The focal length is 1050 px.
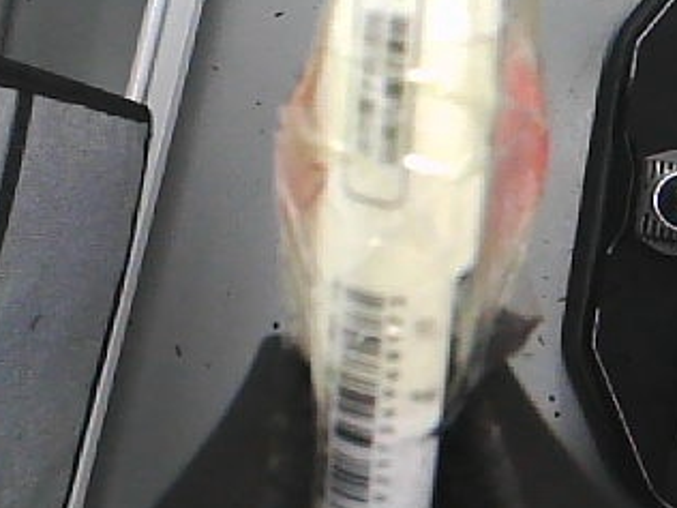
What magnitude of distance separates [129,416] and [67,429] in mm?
482

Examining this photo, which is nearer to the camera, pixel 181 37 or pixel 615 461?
pixel 181 37

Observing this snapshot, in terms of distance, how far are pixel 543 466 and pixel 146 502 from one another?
102.0 cm

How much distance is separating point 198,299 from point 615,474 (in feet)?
1.407

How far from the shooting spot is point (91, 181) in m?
0.531

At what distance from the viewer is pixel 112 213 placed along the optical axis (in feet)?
1.892

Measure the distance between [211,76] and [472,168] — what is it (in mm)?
985

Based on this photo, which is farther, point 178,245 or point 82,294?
point 178,245

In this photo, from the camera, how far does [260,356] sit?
0.109 meters

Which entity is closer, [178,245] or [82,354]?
[82,354]

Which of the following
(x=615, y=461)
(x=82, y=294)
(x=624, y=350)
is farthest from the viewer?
(x=615, y=461)

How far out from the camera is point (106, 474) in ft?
3.513

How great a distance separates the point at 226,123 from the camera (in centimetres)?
105.3

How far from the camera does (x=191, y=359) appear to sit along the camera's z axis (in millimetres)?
1061

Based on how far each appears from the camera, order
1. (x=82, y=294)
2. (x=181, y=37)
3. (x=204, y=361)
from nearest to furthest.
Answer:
(x=82, y=294) → (x=181, y=37) → (x=204, y=361)

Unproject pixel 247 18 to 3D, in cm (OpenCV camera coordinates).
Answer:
(-9.2, -23.6, 104.8)

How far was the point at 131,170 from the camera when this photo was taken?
59.4 cm

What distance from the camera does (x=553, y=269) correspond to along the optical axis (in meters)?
1.011

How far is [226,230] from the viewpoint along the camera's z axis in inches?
41.55

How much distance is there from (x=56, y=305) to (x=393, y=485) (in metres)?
0.447

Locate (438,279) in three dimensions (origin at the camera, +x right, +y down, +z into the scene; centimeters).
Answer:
(0.9, 0.2, 9.8)

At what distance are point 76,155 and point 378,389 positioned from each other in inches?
16.75

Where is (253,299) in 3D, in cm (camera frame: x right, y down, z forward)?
(-8.3, 4.3, 105.3)
